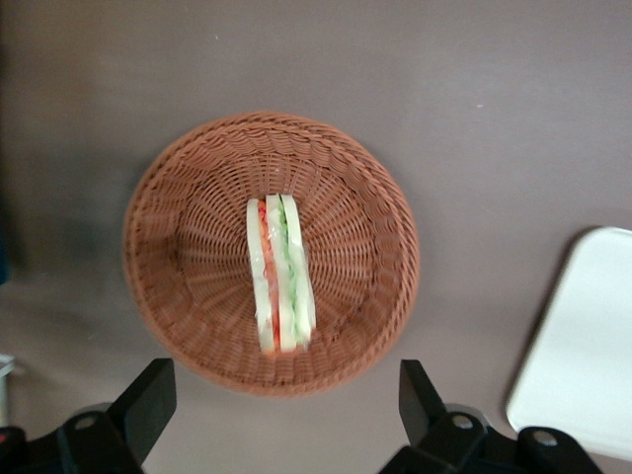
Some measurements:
Tell me if the basket at column 158, row 256 would slide into a 5 in opening without touching the sides. Answer yes or no.
no
closest to cam between the tray at column 583, row 356 and the sandwich at column 280, row 286?
the sandwich
